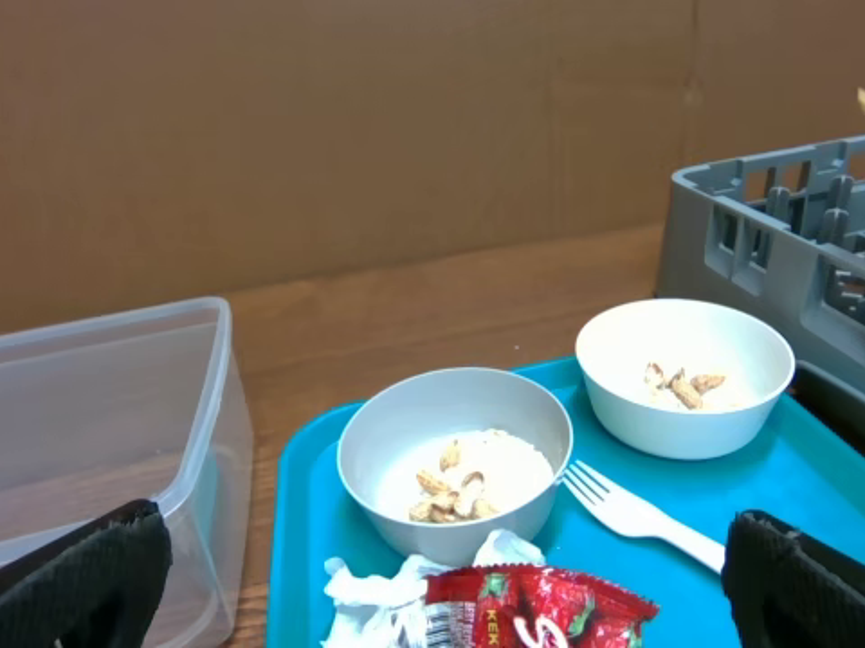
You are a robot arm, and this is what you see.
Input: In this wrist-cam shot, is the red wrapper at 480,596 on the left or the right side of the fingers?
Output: right
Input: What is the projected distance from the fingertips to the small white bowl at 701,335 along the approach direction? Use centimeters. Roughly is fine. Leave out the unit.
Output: 28
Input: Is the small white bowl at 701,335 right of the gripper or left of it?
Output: right
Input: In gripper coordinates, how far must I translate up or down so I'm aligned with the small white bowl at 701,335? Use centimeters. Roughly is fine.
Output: 10 down
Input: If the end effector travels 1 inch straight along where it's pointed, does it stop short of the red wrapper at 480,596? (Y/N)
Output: Y
